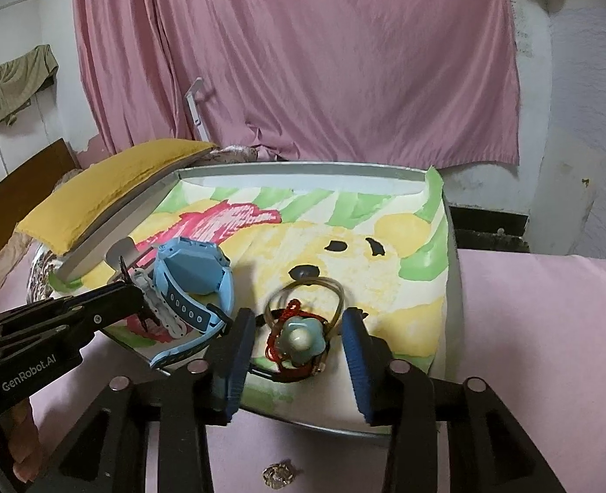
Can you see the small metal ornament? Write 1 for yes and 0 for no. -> 1
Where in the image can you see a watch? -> [192, 281]
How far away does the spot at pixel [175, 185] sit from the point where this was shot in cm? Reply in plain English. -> Its depth is about 35.3 centimeters.
